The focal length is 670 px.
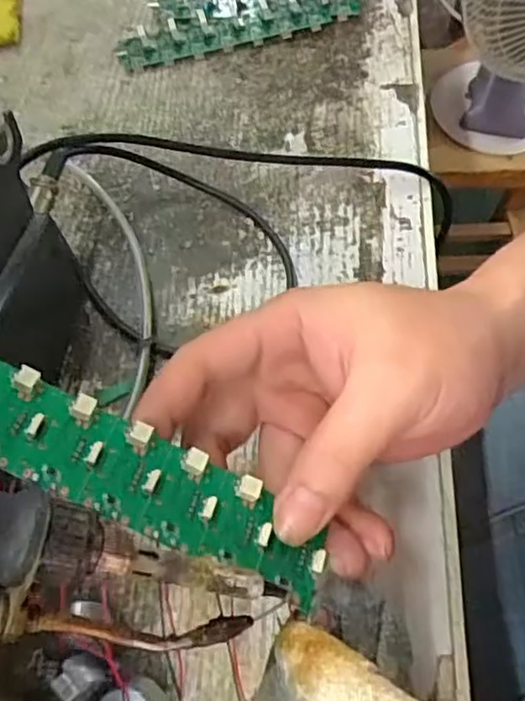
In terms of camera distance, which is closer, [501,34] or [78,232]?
[78,232]

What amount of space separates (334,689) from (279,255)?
225mm

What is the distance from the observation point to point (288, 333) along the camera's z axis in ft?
0.781

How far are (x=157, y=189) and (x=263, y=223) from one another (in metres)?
0.065

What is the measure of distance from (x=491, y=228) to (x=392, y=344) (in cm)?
94.7

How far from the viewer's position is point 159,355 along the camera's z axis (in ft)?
1.068

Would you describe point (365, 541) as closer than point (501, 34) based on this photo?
Yes

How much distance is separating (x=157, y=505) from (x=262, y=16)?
13.20 inches

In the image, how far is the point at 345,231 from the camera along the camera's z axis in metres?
0.360

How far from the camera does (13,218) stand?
269mm

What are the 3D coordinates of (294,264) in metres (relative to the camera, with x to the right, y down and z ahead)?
(0.017, -0.046, 0.352)

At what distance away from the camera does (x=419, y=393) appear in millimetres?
216

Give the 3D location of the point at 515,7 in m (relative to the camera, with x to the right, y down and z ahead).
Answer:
(0.230, -0.312, 0.597)

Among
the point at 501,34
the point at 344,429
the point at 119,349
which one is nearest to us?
the point at 344,429

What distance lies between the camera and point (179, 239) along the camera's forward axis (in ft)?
1.173

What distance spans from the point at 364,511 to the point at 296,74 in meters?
0.293

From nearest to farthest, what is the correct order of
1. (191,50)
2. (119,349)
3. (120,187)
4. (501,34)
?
(119,349) → (120,187) → (191,50) → (501,34)

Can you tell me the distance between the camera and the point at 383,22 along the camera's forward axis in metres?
0.436

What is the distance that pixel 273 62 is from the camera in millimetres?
420

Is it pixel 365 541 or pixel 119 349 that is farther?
pixel 119 349

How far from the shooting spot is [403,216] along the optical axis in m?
0.365

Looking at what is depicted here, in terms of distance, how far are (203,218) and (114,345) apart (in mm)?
88

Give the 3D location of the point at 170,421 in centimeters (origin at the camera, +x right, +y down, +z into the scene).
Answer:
(-3.1, 2.4, 22.7)
